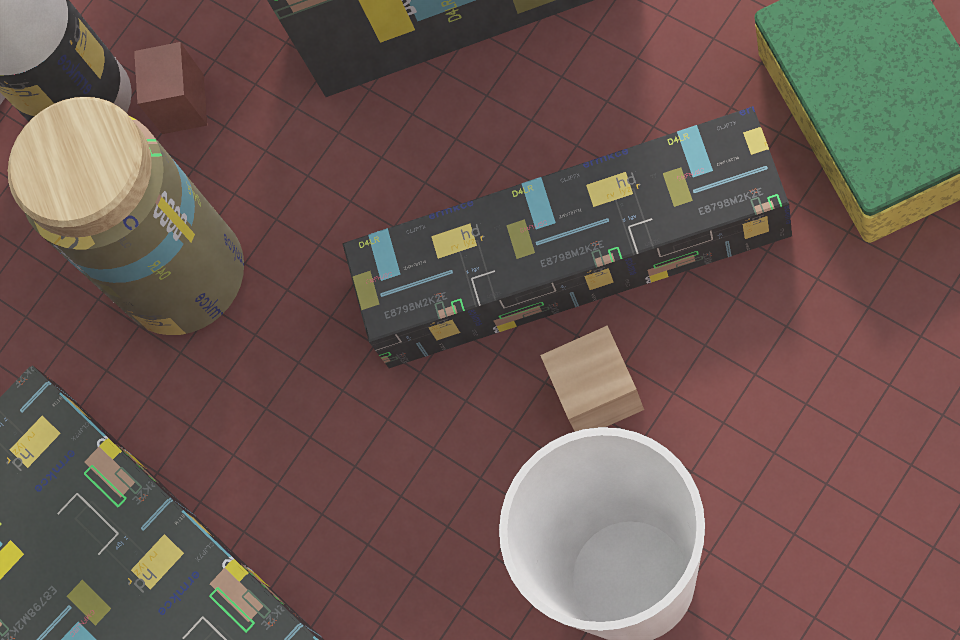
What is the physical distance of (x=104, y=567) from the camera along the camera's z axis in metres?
0.81

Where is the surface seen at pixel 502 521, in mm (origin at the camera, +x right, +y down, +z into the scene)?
(8, 75, 716)

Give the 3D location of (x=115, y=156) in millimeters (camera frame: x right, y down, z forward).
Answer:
(-142, -64, 754)

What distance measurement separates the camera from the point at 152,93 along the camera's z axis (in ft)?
2.88

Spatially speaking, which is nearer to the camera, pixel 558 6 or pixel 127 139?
pixel 127 139

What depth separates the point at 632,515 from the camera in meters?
0.80

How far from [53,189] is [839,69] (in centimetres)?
32.8

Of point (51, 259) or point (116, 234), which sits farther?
point (51, 259)

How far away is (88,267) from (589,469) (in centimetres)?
22.1

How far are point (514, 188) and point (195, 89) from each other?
0.561 ft

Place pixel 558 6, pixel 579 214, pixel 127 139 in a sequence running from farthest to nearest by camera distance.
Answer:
pixel 558 6 > pixel 579 214 > pixel 127 139

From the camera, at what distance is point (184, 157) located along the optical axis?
2.959ft

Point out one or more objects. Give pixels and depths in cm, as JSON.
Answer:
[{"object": "box", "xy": [569, 238], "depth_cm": 81.1}, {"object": "cup", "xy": [605, 534], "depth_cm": 80.3}]

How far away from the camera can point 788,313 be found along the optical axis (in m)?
0.82

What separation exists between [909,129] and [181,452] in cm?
34.3

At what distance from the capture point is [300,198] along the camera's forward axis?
2.900 feet

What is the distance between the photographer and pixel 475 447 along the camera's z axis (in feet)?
2.72

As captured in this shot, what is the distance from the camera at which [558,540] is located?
775mm
